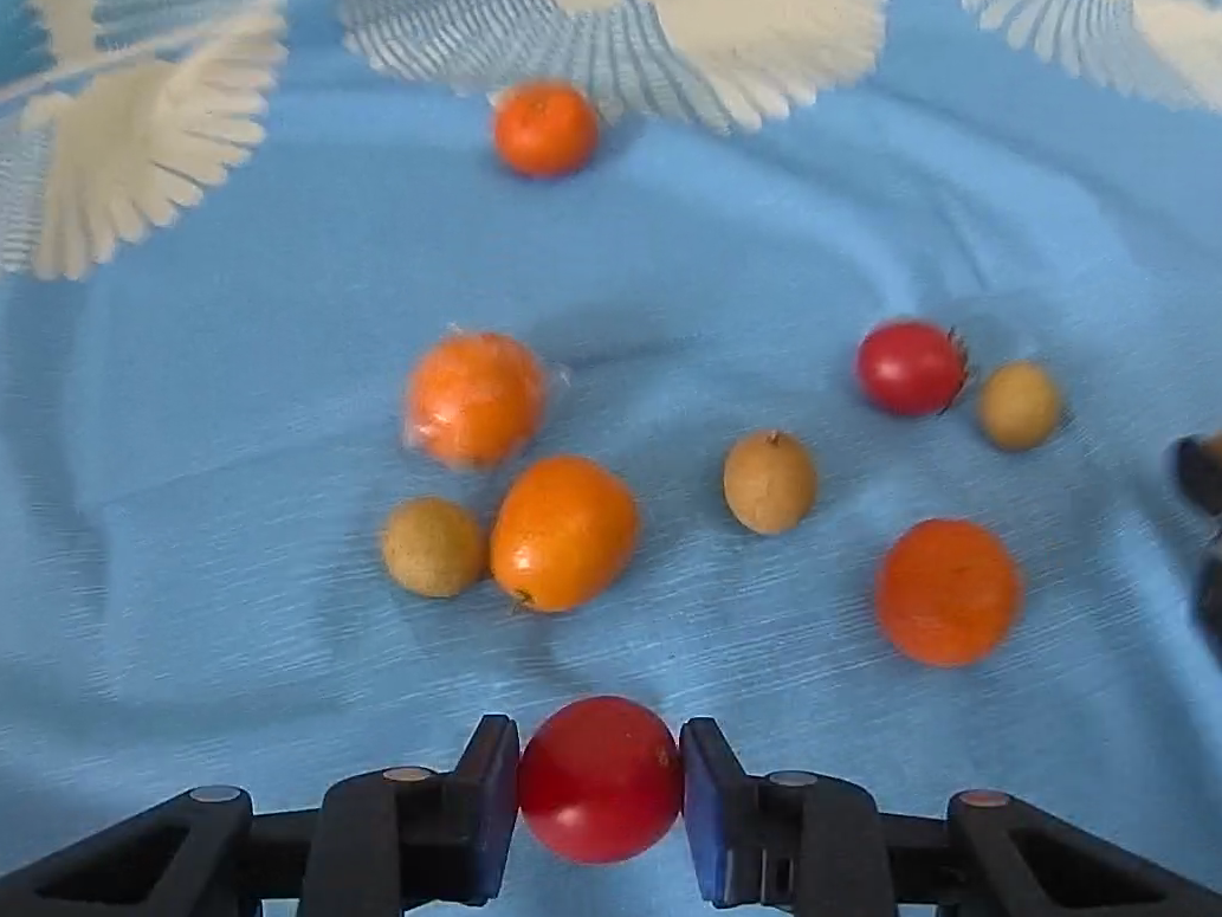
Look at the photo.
Q1. For a two-finger grasp, how wide is the orange fruit at column 566, row 531 (cm)? No need to be exact.
A1. 3 centimeters

Q2. Quick check: how far is the orange fruit at column 566, row 531 from the tan fruit at column 434, row 548 (cm)? No need to be exact.
A2. 4 centimeters

Q3. Find the distance between the tan fruit at column 434, row 548 and the camera. [cm] No need to be exact.
A3. 22 centimeters

